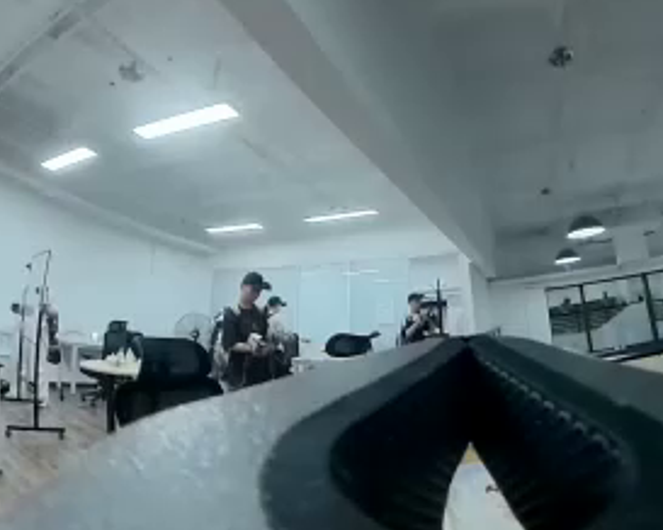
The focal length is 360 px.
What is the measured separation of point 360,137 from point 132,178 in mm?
5479

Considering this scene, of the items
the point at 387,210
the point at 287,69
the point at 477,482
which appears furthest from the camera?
the point at 387,210

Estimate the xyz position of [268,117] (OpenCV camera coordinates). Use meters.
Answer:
(-0.826, -1.711, 4.310)

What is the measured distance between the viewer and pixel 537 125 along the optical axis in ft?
12.327

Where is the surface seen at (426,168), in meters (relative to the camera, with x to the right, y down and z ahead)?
(0.666, -0.684, 2.534)

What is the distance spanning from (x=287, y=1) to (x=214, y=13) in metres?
2.319

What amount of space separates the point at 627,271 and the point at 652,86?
414.8 cm

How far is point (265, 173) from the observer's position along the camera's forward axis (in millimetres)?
5773

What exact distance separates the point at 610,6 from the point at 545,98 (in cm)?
138.3

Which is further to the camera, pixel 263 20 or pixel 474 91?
pixel 474 91

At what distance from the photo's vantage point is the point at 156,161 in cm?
564.8

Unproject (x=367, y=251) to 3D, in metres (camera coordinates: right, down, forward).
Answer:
(0.621, -0.223, 6.518)

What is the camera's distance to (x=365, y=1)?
1.520 metres

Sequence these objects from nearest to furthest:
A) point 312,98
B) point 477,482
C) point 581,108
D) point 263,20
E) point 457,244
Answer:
point 477,482, point 263,20, point 312,98, point 581,108, point 457,244

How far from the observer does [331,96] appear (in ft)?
4.969

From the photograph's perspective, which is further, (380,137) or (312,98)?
(380,137)

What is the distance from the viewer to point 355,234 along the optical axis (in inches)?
261.76

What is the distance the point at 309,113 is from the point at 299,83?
2786 millimetres

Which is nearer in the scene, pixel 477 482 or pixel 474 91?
pixel 477 482

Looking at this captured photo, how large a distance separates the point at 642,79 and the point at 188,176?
6.659 meters

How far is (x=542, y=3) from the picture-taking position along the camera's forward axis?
206.7 cm

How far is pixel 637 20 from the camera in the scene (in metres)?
1.945

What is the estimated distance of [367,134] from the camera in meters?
1.838
